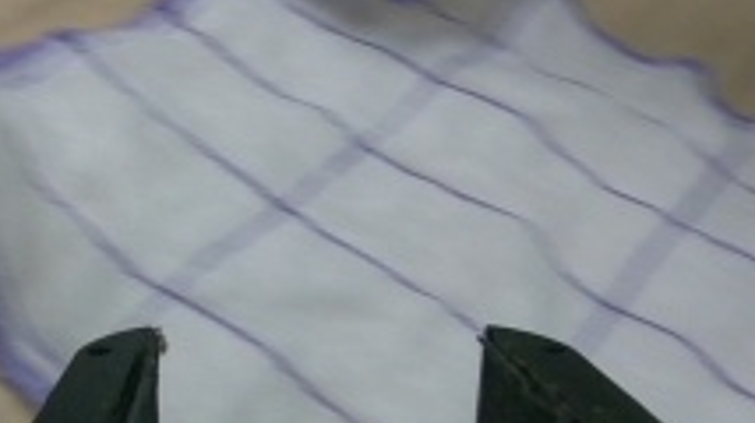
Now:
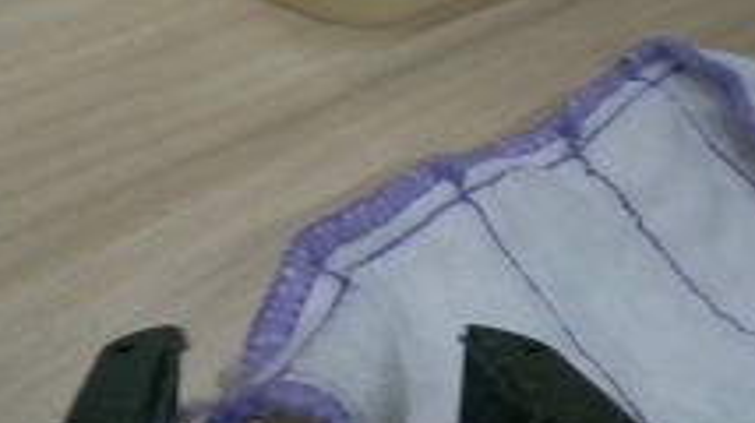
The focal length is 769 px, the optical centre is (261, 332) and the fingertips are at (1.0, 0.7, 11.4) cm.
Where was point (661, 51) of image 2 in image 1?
out of view
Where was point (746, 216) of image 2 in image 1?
[307, 40]
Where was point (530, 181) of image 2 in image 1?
[140, 40]
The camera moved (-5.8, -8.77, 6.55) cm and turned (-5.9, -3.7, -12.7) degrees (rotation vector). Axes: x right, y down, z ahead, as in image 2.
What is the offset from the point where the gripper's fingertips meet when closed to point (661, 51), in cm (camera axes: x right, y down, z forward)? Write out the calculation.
Match in image 1: out of view, so can't triangulate
Estimated depth ≈ 19.9 cm
Right of the camera ≈ 10.5 cm
Down from the camera ≈ -7.4 cm
From the fingertips = (right, down, depth) - fingertips = (10.5, -7.4, 19.9) - (1.0, 0.7, 11.4) = (9.5, -8.1, 8.5) cm
Between the fingers? no
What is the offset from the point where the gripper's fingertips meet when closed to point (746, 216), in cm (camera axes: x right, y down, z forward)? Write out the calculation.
Match in image 1: (307, 40)
Lens distortion: small
Corrected for the turn = (307, 40) rotated by (5.9, 3.7, 12.7) degrees = (436, -33)
Parallax in x = 436 - 746 = -310 px
Pixels from centre = 436 - 261 = 175 px
Depth = (focal length × move right - pixels from centre × move ahead) / parallax = (769 × (-5.8) - 175 × 6.55) / (-310) = (-4460.2 - 1146.25) / (-310) = -5606.45 / (-310) = 18.1 cm
Right of the camera = (x - centre x) × depth / focal length = (746 - 261) × 18.1 / 769 = 11.4 cm
Down from the camera = (y - centre y) × depth / focal length = (216 - 332) × 18.1 / 769 = -2.7 cm
From the fingertips = (right, down, depth) - fingertips = (11.4, -2.7, 18.1) - (1.0, 0.7, 11.4) = (10.4, -3.4, 6.7) cm
Between the fingers? no
